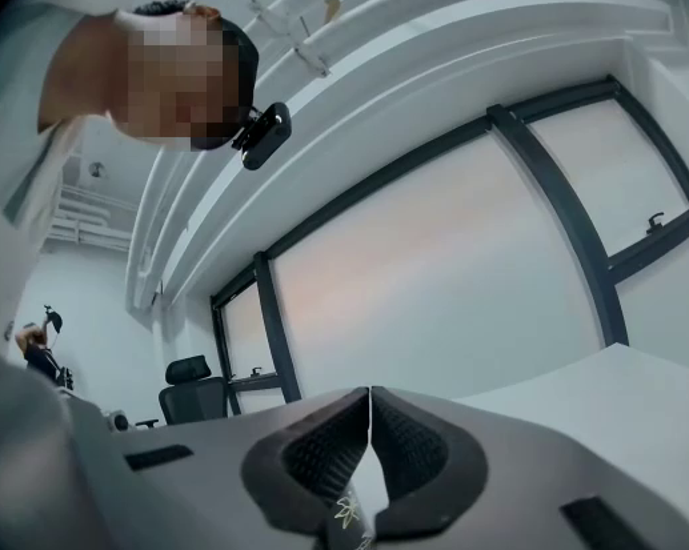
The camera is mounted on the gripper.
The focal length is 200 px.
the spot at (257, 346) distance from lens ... 1.48 m
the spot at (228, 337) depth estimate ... 1.75 m
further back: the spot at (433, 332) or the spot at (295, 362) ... The spot at (295, 362)
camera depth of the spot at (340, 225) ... 1.20 m
